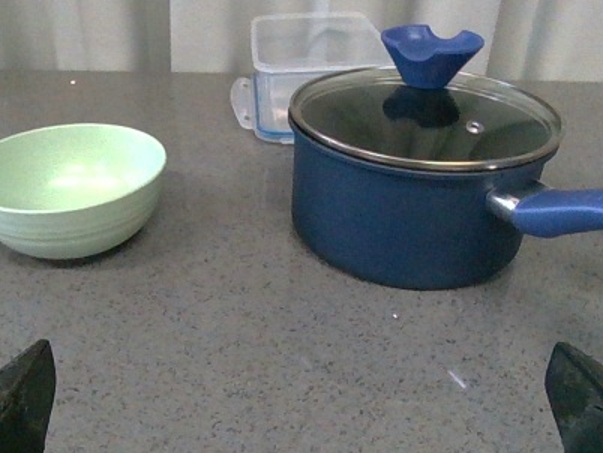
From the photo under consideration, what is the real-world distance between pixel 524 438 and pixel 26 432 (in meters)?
0.250

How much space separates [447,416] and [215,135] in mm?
366

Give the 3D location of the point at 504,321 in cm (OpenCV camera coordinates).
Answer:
(11.5, 5.4, 35.2)

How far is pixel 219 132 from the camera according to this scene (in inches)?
22.81

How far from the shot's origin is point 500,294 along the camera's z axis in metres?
0.375

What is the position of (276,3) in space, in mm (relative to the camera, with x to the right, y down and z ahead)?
(-30, -266, 710)

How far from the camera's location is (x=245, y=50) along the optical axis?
738 millimetres

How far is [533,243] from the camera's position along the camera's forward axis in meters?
0.428

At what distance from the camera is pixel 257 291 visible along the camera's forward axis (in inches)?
14.29

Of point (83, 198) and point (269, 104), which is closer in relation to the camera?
point (83, 198)

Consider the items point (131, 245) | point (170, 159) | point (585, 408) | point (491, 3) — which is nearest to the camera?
point (585, 408)

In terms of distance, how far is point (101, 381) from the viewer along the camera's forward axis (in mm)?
292

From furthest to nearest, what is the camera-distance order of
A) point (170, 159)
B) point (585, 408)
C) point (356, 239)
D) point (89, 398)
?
point (170, 159), point (356, 239), point (89, 398), point (585, 408)

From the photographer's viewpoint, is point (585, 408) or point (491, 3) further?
point (491, 3)

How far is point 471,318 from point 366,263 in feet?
0.221

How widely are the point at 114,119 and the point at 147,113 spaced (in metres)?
0.036

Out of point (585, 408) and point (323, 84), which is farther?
point (323, 84)

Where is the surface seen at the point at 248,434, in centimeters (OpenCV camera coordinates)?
(-2.4, 9.4, 27.1)

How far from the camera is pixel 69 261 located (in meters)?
0.378

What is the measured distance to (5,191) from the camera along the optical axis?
394 mm

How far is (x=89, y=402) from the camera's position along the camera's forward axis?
27.9 cm

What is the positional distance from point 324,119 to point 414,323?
0.436 ft
